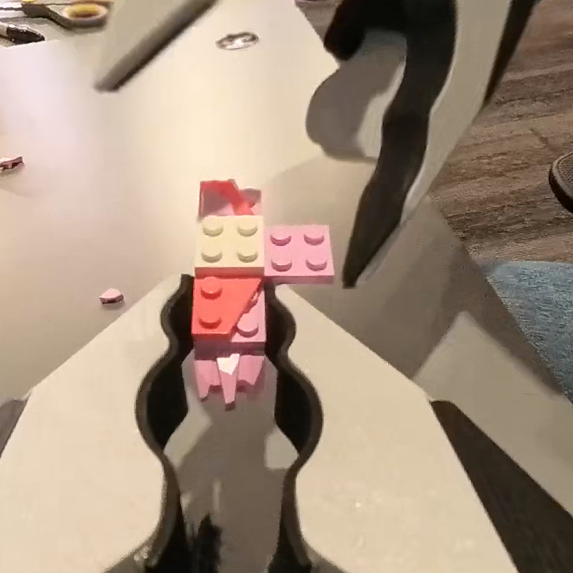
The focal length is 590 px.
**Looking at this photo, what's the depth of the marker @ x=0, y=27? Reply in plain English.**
57.7 centimetres.

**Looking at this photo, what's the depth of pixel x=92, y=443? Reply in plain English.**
8.2 centimetres.

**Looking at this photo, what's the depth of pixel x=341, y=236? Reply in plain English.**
29.6 centimetres.

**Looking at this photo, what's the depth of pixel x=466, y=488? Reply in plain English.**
8.0 centimetres.

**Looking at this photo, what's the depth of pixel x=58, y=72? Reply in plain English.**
48.0 centimetres.

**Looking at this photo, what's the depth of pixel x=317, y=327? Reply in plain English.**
11.5 centimetres.

